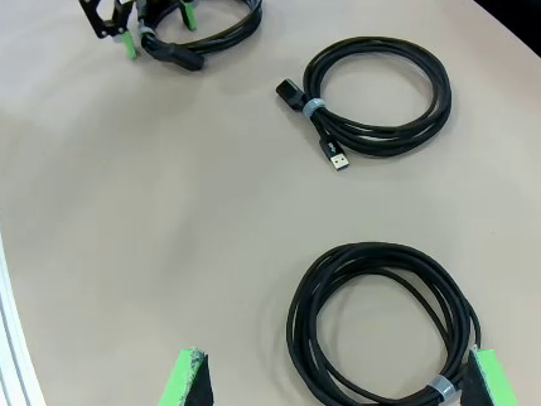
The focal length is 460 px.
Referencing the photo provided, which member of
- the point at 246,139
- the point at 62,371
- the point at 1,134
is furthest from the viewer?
the point at 1,134

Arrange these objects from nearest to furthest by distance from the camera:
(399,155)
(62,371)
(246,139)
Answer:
1. (62,371)
2. (399,155)
3. (246,139)

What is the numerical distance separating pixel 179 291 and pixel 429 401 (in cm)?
20.4

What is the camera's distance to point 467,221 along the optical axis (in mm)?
351

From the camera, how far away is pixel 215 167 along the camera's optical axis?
0.403m

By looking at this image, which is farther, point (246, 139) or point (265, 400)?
point (246, 139)

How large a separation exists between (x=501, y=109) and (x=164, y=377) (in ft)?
1.287

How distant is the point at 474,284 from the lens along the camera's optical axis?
32.4 cm

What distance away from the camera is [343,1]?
1.661ft

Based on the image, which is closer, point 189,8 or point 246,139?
point 246,139

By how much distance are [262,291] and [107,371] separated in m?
0.138

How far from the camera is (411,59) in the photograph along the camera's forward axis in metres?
0.437

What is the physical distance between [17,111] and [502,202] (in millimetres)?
530

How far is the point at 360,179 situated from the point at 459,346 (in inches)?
6.36

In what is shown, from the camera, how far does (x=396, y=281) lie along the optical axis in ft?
1.091

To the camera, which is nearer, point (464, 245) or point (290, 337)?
point (290, 337)

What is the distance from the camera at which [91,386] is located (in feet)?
1.041

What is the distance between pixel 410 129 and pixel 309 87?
106mm

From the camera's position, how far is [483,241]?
0.341 metres

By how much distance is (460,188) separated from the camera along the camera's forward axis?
36.6 centimetres

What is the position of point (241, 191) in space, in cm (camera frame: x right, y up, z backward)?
(-2.5, 1.0, -38.7)

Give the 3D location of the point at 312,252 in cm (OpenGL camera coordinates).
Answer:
(3.2, -3.9, -35.2)

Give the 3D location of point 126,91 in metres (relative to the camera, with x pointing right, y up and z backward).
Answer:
(-0.156, 0.121, -0.467)
